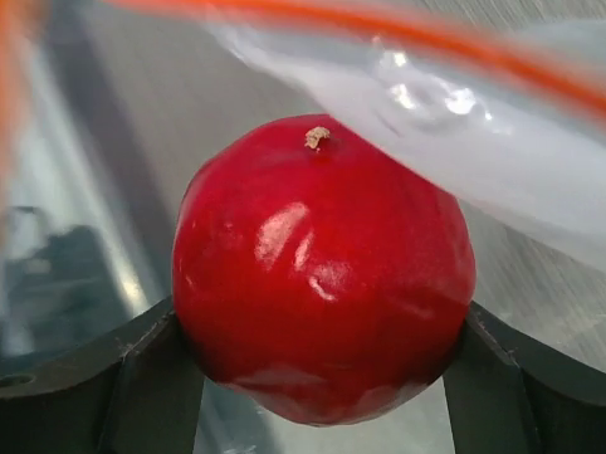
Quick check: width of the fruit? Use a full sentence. The real-world width of the fruit is close to 0.071 meters.
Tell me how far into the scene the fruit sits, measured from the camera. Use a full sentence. The fruit appears at a camera distance of 0.094 meters.
